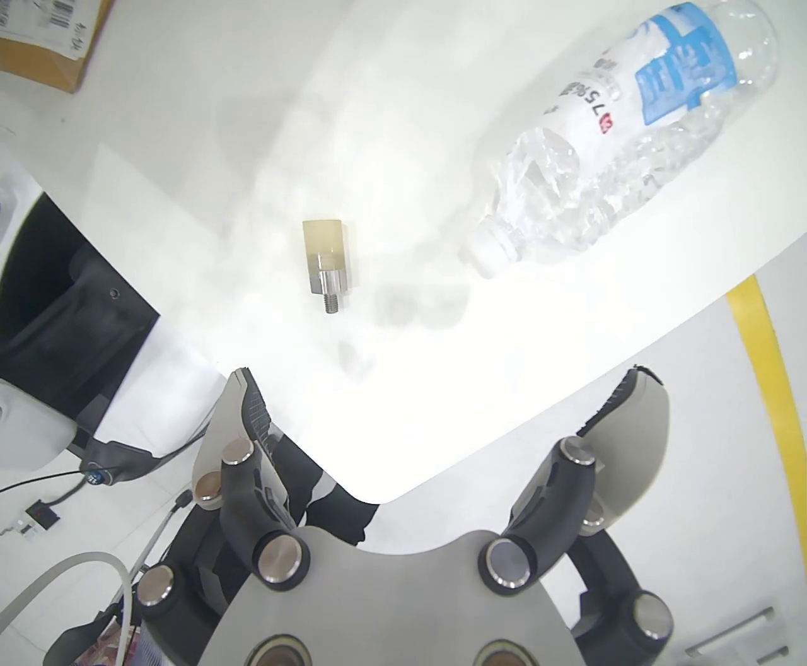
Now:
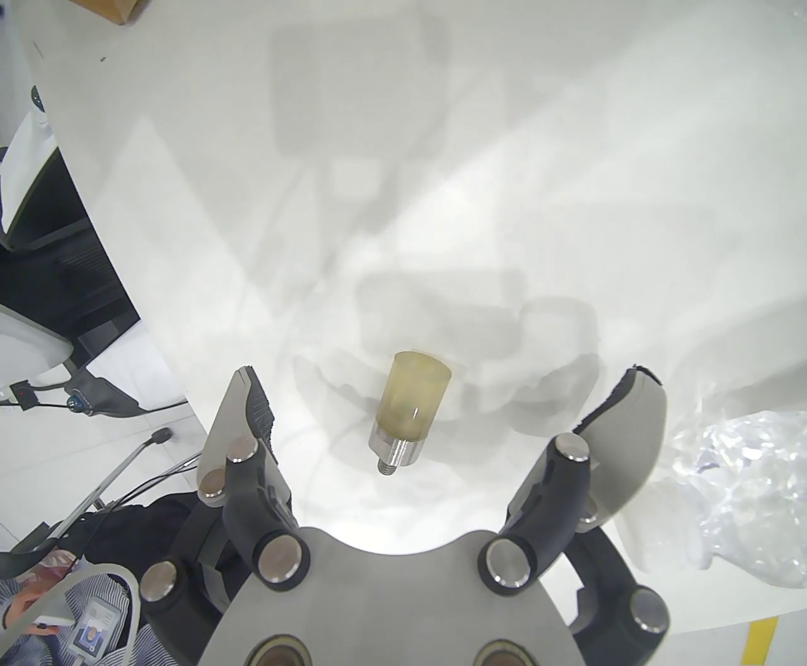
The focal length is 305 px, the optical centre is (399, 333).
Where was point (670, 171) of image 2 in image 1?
[407, 57]
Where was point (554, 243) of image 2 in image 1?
[367, 121]
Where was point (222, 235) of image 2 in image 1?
[175, 201]
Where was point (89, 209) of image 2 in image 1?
[78, 224]
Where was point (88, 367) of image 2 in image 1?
[95, 436]
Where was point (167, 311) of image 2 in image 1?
[153, 274]
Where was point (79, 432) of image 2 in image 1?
[105, 529]
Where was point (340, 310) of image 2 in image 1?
[266, 218]
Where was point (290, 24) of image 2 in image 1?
[179, 59]
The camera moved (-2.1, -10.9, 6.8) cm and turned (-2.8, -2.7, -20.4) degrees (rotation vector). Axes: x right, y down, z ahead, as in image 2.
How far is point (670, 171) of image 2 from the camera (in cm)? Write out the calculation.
Match in image 1: (407, 57)
Lens distortion: too large to triangulate
Estimated depth ≈ 9.8 cm
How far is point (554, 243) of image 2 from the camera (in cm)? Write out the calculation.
Match in image 1: (367, 121)
Lens distortion: too large to triangulate
Estimated depth ≈ 11.5 cm
